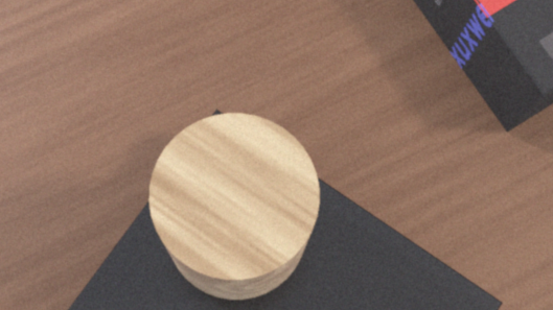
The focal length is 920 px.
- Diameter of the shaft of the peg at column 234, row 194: 46 millimeters
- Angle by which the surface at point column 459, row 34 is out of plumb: 0 deg
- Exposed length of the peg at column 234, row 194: 56 millimeters
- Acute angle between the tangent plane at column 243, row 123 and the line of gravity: 90 deg
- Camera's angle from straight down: 14 deg
